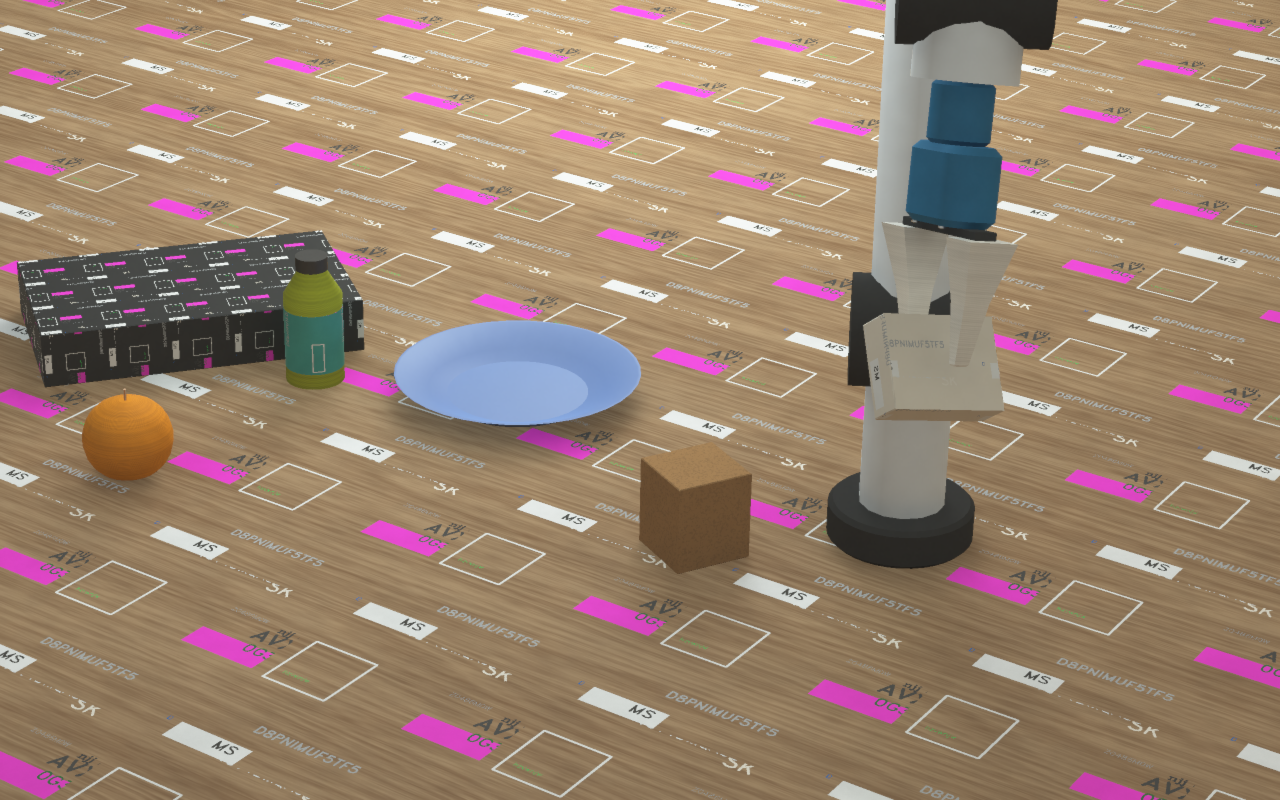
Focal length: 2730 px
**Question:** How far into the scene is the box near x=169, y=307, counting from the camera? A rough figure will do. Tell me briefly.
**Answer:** The box near x=169, y=307 sits about 2.6 meters away.

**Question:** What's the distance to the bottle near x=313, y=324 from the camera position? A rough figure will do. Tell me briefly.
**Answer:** Estimated at 2.5 meters.

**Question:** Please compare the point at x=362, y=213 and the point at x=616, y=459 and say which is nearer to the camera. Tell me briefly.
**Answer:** The point at x=616, y=459, I think.

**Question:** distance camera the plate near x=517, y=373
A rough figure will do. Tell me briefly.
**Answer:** Depth: 2.6 meters.

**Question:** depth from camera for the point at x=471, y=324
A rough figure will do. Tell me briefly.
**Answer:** The camera is 2.6 meters from the point at x=471, y=324.

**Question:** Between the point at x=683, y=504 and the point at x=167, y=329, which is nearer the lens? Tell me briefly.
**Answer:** The point at x=683, y=504.

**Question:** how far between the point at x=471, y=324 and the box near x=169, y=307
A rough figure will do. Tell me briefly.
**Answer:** I get 0.3 meters.

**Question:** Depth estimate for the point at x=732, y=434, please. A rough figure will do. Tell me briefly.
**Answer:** 2.5 meters from the camera.

